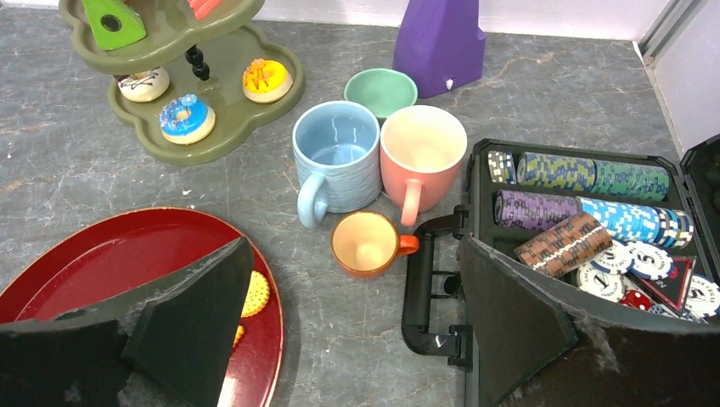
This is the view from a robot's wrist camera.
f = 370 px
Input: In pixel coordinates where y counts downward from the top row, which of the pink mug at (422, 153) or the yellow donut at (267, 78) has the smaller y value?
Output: the yellow donut
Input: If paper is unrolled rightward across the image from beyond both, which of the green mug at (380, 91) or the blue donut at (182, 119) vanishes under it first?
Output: the blue donut
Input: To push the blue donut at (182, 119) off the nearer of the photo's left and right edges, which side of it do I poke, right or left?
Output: right
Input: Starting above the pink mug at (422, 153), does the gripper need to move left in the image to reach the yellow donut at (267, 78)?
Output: yes
